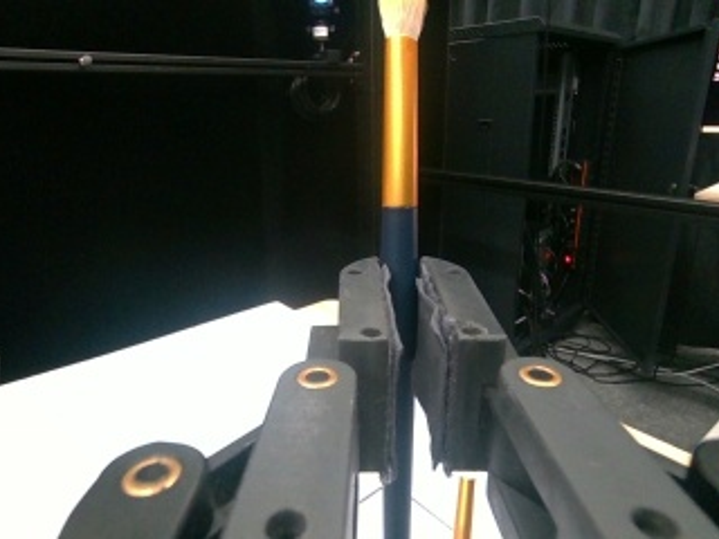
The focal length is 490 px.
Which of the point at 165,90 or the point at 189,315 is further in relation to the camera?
the point at 189,315

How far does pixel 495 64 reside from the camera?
4.695ft

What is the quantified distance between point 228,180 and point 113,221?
12.01 inches

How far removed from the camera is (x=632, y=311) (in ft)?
5.559

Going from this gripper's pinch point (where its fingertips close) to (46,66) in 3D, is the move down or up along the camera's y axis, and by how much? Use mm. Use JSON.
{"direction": "up", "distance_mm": 402}

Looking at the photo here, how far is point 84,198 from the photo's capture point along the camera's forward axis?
3.557ft

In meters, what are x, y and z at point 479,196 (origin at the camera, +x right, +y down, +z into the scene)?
(0.393, -0.239, 1.600)

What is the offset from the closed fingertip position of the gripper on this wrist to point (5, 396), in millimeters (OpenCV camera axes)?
(-356, 118, 362)

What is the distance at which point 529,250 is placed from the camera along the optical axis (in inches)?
70.25

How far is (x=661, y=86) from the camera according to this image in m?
1.420

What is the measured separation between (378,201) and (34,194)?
89.4cm

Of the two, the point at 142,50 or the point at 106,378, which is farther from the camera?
the point at 142,50

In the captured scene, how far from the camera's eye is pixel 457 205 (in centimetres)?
165.1

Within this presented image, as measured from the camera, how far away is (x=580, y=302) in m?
2.032

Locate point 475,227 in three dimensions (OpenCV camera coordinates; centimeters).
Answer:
(38.6, -13.8, 163.1)

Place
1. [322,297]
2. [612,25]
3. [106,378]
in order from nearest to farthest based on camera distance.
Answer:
[106,378], [322,297], [612,25]

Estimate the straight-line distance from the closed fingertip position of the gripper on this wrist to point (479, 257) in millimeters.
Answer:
1588

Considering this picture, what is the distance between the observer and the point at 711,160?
155.8 centimetres

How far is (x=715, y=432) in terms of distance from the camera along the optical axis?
54.28 inches

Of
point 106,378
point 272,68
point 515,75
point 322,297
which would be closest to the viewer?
point 106,378

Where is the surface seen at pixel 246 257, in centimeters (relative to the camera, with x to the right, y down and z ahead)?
(-32.3, -3.5, 139.1)

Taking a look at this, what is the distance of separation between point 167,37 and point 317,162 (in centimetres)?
52.3

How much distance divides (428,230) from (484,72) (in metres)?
0.506

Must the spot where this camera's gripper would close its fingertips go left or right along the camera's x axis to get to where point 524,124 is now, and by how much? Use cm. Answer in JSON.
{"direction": "right", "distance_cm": 47.1}

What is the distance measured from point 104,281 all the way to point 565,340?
1643 mm

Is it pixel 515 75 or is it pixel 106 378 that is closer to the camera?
pixel 106 378

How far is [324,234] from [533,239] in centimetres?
78.5
